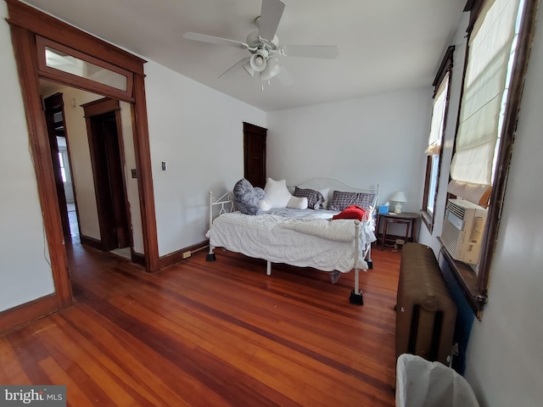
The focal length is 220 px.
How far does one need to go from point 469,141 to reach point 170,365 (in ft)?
7.65

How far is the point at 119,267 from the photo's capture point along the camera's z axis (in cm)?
276

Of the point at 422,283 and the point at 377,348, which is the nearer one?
the point at 422,283

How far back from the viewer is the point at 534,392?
60cm

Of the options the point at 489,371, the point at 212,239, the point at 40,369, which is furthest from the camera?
the point at 212,239

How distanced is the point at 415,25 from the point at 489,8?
760mm

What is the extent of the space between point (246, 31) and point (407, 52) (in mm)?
1645

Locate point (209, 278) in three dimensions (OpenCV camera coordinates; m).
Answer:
(-0.73, 0.88, 2.51)

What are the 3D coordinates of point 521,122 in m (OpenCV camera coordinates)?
(0.94, -0.30, 0.81)

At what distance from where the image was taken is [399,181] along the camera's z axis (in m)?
3.50

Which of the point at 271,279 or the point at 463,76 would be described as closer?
the point at 463,76

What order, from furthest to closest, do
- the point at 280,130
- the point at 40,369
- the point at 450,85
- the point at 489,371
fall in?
the point at 280,130 > the point at 450,85 > the point at 40,369 > the point at 489,371

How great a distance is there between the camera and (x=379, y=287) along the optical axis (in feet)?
7.54

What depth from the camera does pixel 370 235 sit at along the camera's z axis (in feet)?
7.98

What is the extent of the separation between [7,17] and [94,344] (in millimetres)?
2415

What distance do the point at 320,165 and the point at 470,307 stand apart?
3275 mm

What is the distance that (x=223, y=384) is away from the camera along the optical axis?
4.17 feet

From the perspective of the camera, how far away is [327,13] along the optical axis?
5.40 ft

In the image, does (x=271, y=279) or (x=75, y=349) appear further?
(x=271, y=279)

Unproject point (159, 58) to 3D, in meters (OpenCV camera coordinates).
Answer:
(-1.26, -1.62, 2.41)

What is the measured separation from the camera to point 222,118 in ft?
11.5

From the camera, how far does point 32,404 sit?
117 cm

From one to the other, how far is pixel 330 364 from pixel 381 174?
306cm
